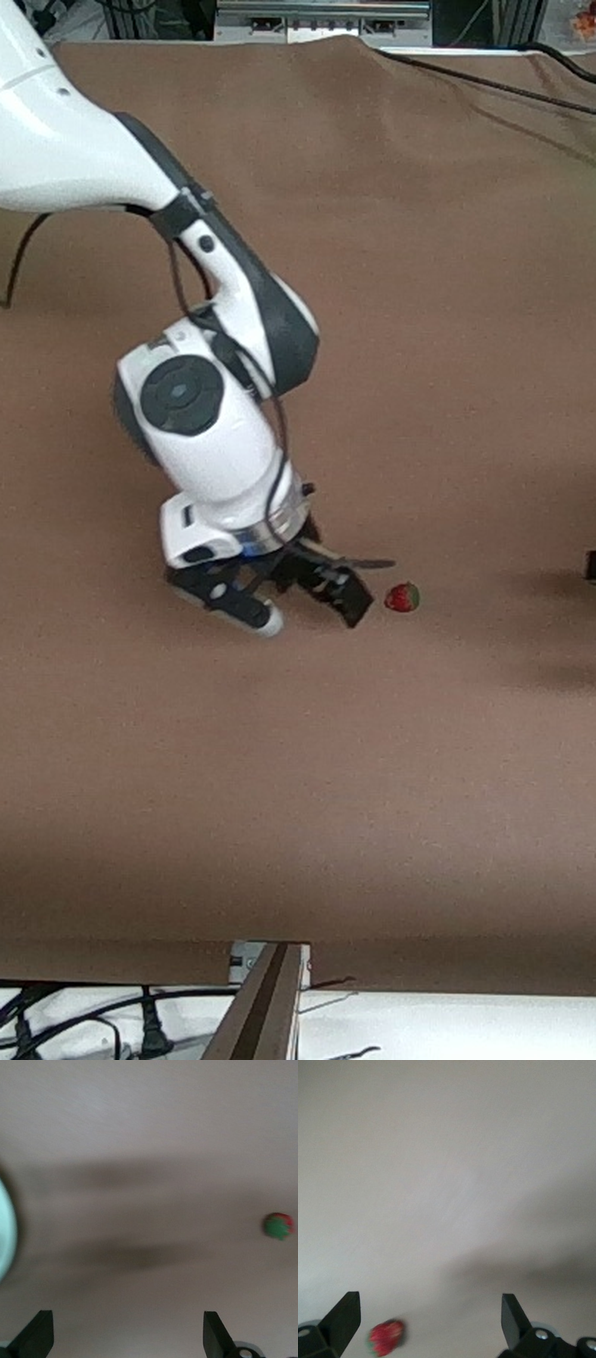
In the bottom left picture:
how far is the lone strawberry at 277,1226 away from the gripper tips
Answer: 8.9 in.
